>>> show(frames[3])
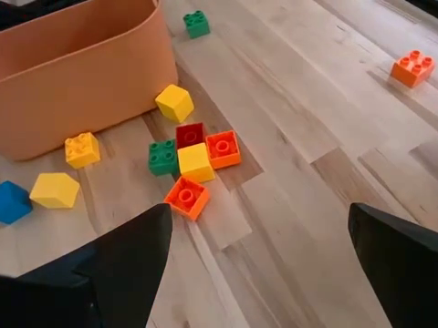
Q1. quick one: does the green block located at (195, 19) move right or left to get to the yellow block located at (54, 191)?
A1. left

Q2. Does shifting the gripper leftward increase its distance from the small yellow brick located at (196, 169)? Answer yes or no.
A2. no

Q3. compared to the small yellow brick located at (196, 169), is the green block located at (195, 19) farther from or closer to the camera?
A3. farther

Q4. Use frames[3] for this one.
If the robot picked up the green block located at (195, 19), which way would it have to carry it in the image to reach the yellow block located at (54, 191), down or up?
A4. down

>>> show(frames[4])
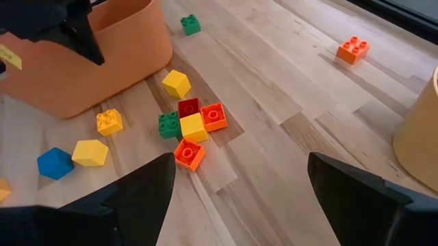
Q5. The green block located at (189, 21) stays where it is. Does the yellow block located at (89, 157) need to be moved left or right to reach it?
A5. right

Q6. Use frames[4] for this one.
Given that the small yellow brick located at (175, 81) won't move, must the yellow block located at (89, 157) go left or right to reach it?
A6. right

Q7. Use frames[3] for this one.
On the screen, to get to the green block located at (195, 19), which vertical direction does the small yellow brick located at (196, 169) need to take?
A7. up

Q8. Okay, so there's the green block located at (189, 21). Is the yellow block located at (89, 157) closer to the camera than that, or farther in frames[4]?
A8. closer

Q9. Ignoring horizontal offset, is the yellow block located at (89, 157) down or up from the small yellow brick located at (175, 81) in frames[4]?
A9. down

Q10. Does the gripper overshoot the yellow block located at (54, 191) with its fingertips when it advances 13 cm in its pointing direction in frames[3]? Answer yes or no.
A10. no

